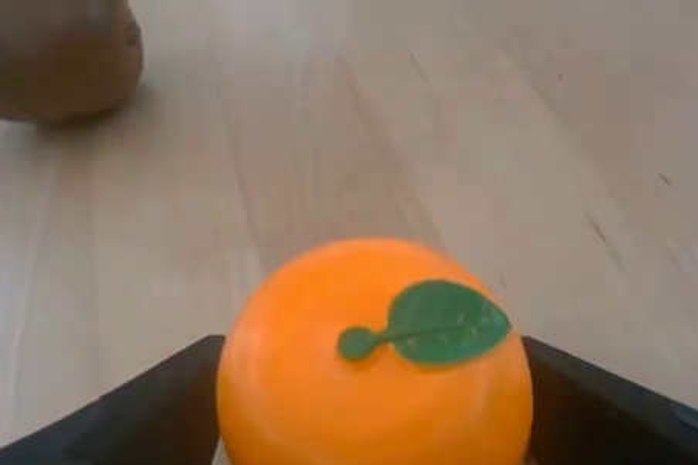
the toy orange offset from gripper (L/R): 0.5 centimetres left
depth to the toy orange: 6.7 centimetres
